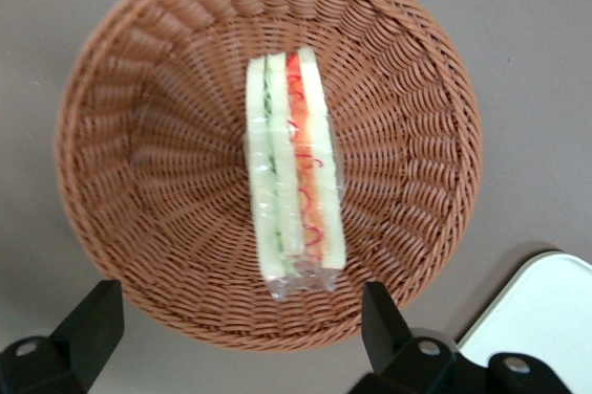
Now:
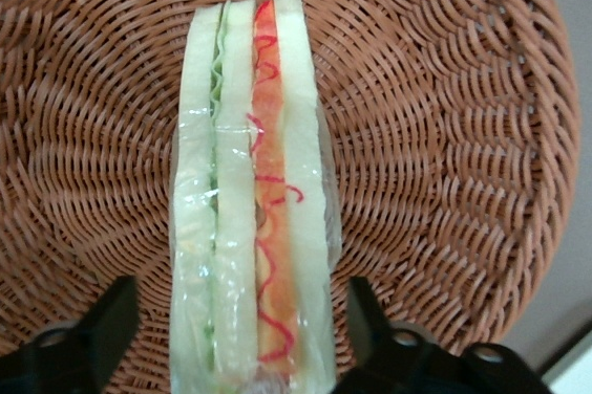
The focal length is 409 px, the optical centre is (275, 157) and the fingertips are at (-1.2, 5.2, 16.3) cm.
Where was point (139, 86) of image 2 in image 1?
[210, 107]
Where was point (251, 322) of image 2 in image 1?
[299, 226]
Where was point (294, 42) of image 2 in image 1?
[312, 79]
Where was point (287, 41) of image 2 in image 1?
[307, 78]
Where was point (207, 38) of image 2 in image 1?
[259, 77]
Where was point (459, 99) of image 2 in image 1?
[413, 109]
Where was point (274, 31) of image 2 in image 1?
[299, 73]
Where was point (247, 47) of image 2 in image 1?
[283, 82]
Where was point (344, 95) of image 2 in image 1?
[341, 109]
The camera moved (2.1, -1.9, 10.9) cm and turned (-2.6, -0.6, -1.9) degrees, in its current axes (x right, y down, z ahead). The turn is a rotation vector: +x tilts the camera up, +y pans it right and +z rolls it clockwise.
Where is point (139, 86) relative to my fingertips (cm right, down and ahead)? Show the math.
Match in image 1: (210, 107)
Lens distortion: small
With the camera's turn undone = (210, 107) rotated by (2.6, 0.6, 1.9) degrees = (216, 86)
Disparity in x = 216 - 139 = 77 px
Pixels from centre = 216 - 275 = -59 px
Depth = (focal length · move right - pixels from centre · move ahead) / disparity = (409 · 2.1 - (-59) · 10.9) / 77 = (858.9 - (-643.1)) / 77 = 1502 / 77 = 19.5 cm
Right of the camera = (x - centre x) · depth / focal length = (139 - 275) · 19.5 / 409 = -6.5 cm
Down from the camera = (y - centre y) · depth / focal length = (86 - 157) · 19.5 / 409 = -3.4 cm
From the fingertips = (right, down, depth) - fingertips = (-6.5, -3.4, 19.5) - (-1.2, 5.2, 16.3) = (-5.3, -8.6, 3.2) cm
If I closed now, would that point be between the fingertips? no
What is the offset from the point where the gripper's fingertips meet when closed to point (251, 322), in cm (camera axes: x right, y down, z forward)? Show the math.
Match in image 1: (299, 226)
Lens distortion: small
With the camera's turn undone = (299, 226) rotated by (2.6, 0.6, 1.9) degrees = (301, 208)
Disparity in y = 208 - 322 = -114 px
Pixels from centre = 208 - 157 = 51 px
Depth = (focal length · move down - pixels from centre · move ahead) / disparity = (409 · (-1.9) - 51 · 10.9) / (-114) = (-777.1 - 555.9) / (-114) = -1333 / (-114) = 11.7 cm
Right of the camera = (x - centre x) · depth / focal length = (251 - 275) · 11.7 / 409 = -0.7 cm
Down from the camera = (y - centre y) · depth / focal length = (322 - 157) · 11.7 / 409 = 4.7 cm
From the fingertips = (right, down, depth) - fingertips = (-0.7, 4.7, 11.7) - (-1.2, 5.2, 16.3) = (0.5, -0.5, -4.6) cm
If I closed now, would that point be between the fingertips? maybe
